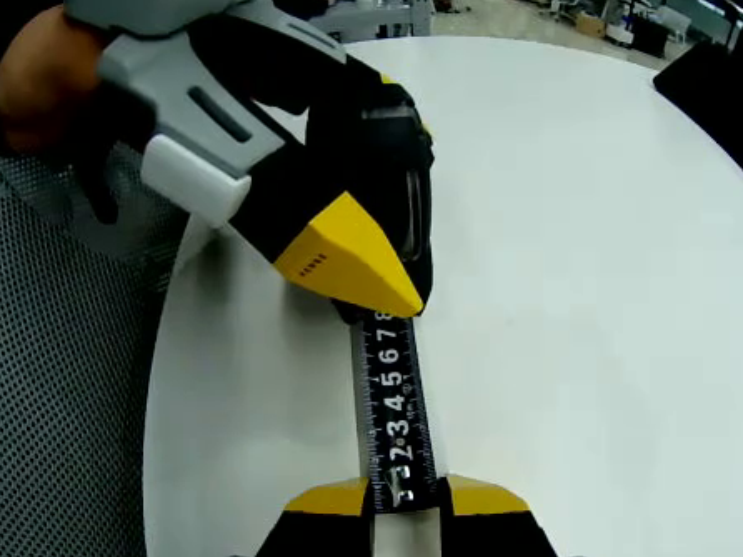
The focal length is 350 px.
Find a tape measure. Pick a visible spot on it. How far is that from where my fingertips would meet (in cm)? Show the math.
Where the fingertips would meet: pixel (407, 475), depth: about 12.5 cm
Tape measure: pixel (392, 416), depth: about 12.8 cm
Ahead = object depth - fingertip depth = 12.8 - 12.5 = 0.3 cm
Right of the fingertips: about -0.6 cm
Down from the fingertips: about -2.3 cm
Straight-line distance = sqrt(ahead^2 + right^2 + down^2) = sqrt(0.3^2 + (-0.6)^2 + (-2.3)^2) = 2.4 cm
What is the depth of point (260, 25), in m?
0.103
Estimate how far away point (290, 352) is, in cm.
15.6
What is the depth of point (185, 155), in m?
0.072
